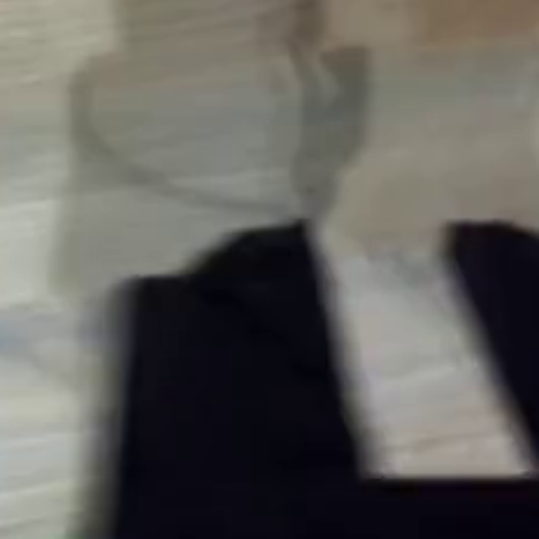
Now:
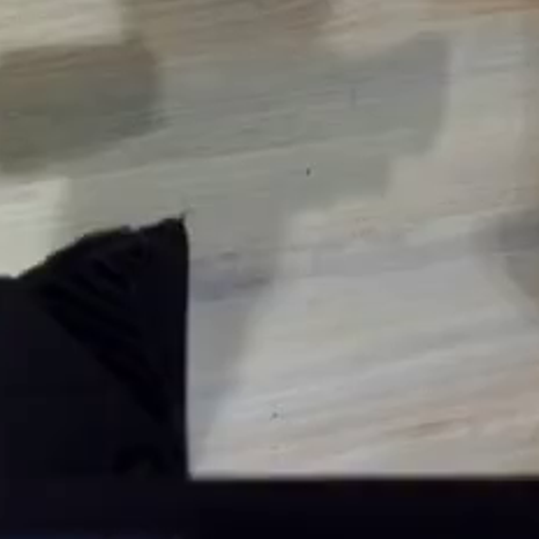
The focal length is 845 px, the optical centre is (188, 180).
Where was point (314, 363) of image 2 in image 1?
hidden
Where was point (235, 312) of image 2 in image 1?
hidden
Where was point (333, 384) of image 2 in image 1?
hidden
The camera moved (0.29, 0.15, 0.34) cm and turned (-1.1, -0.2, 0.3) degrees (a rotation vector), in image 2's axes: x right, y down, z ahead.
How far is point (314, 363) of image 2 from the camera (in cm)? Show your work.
Match in image 1: hidden, so can't triangulate
Estimated depth: about 40.2 cm
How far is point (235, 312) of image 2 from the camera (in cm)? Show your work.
Match in image 1: hidden, so can't triangulate
Estimated depth: about 38.6 cm
